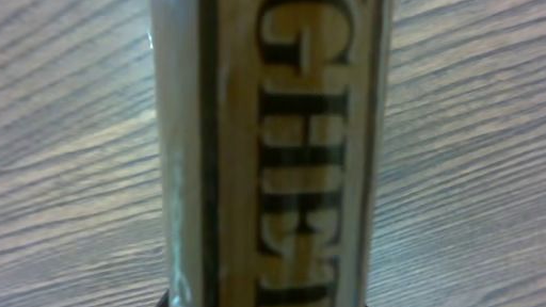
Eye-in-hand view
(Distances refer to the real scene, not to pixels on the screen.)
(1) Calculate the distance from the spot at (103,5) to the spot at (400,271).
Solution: 21.1 cm or so.
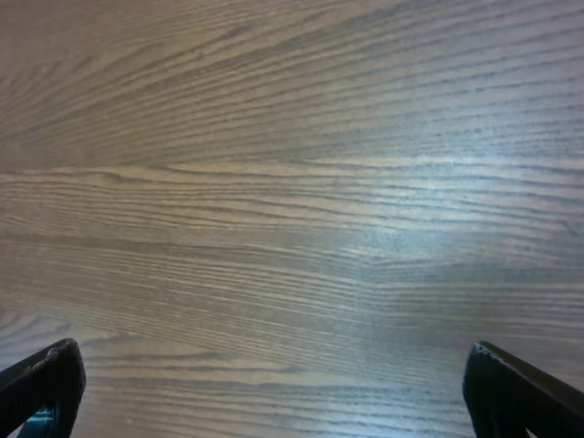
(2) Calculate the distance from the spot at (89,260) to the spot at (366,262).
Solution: 28.3 cm or so.
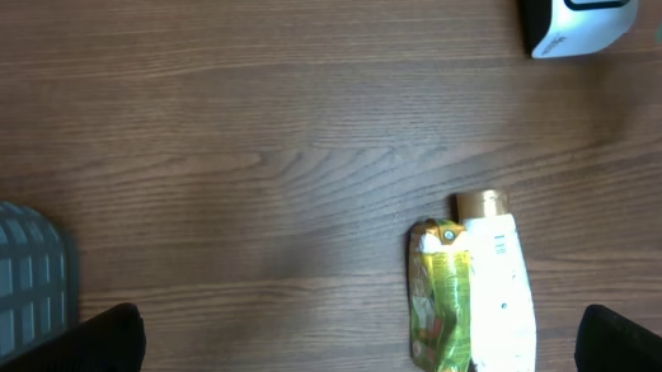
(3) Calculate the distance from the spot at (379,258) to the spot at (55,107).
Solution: 34.4 cm or so.
